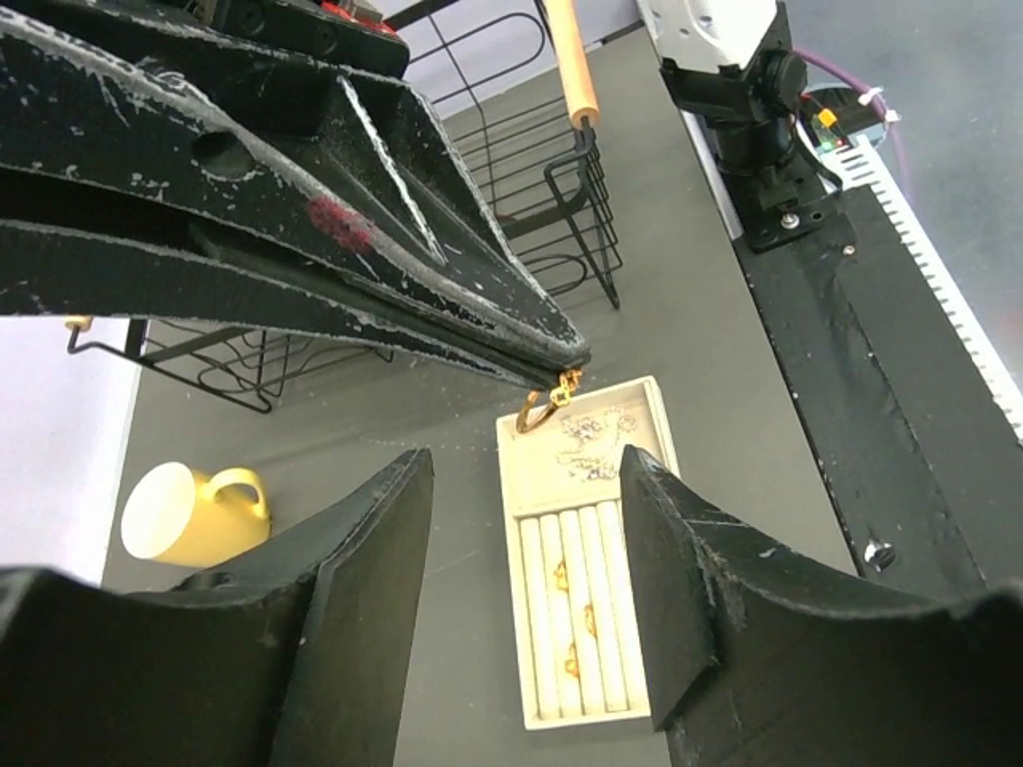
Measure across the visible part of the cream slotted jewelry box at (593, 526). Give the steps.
Real span ≈ 23.0 cm
Edges: (581, 396), (612, 719)
Span in the image = √((612 − 581)² + (719 − 396)²) = 324 px
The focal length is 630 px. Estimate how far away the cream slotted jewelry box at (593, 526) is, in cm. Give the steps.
Distance = focal length × real span ÷ span in the image = 630 × 23.0 ÷ 324 = 44.7 cm
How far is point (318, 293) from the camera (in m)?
0.121
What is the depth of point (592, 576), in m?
0.446
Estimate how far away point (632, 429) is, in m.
0.488
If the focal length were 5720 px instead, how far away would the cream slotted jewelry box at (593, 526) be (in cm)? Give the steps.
Distance = focal length × real span ÷ span in the image = 5720 × 23.0 ÷ 324 = 406.0 cm
